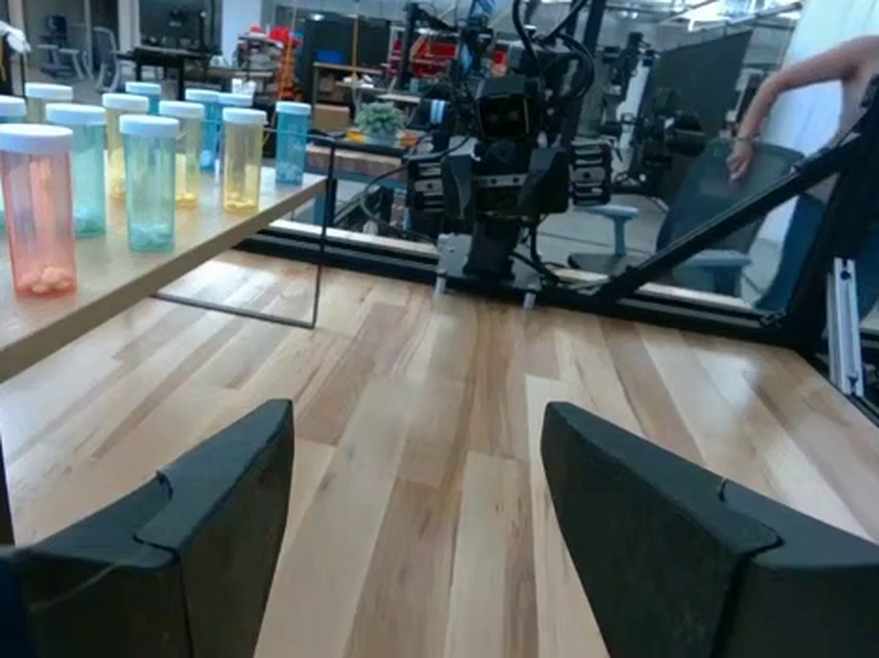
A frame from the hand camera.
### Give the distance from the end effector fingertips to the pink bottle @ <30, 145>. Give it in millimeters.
178 mm away.

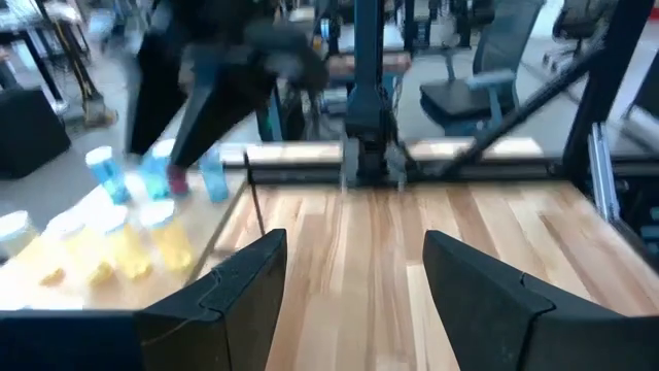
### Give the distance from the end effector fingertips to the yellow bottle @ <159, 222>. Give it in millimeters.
224 mm away.

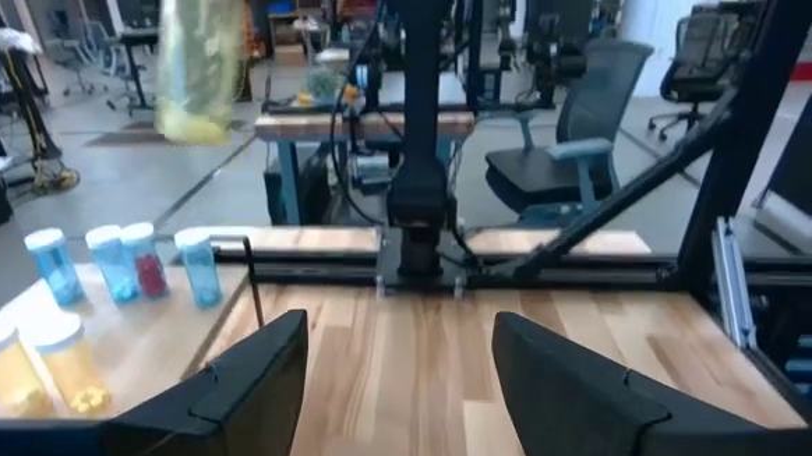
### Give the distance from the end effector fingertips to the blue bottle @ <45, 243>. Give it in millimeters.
365 mm away.

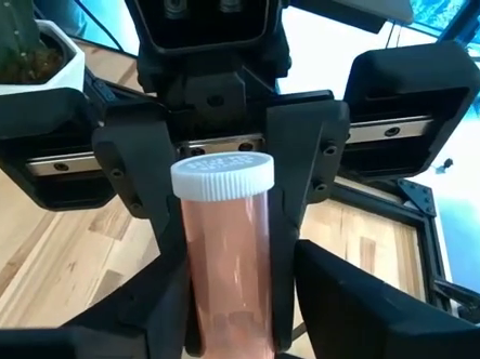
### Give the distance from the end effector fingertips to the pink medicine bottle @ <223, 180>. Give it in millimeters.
35 mm away.

